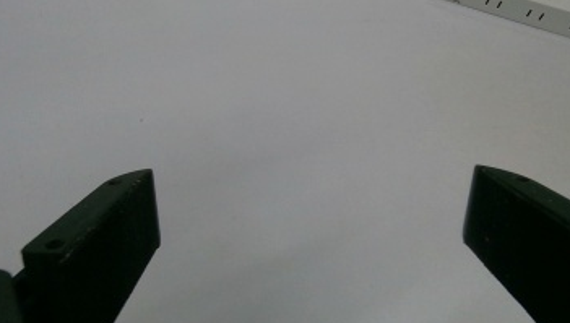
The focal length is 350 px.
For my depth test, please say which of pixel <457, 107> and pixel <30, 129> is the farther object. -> pixel <457, 107>
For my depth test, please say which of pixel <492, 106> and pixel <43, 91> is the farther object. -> pixel <492, 106>
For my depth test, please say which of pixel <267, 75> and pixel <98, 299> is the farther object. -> pixel <267, 75>
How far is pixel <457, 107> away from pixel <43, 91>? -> about 29.4 cm
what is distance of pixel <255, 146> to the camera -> about 21.8 cm
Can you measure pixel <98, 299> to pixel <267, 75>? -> about 22.2 cm
